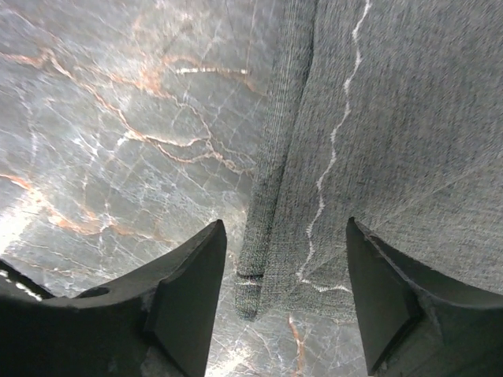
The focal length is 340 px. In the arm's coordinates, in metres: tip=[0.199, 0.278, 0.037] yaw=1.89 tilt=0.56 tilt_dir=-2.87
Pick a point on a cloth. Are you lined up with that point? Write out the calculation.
Cloth: pixel (447, 126)
Going straight down, the gripper lands at: (284, 214)
Offset right in the picture ≈ 0.080 m
Offset up in the picture ≈ 0.041 m
Picture right, in the arm's axes = (cos(yaw), sin(yaw)) = (cos(1.89), sin(1.89)) = (-0.314, 0.949)
Picture up, in the arm's axes = (-sin(yaw), cos(yaw)) = (-0.949, -0.314)
Move = offset right × picture right + offset up × picture up = 0.080 × (-0.314, 0.949) + 0.041 × (-0.949, -0.314) = (-0.064, 0.063) m
Target = tip + move = (0.199, 0.278) + (-0.064, 0.063) = (0.135, 0.341) m
Length of the move = √((-0.064)² + 0.063²) = 0.090 m
Lined up (within 0.02 m)? 0.090 ≥ 0.02, so no
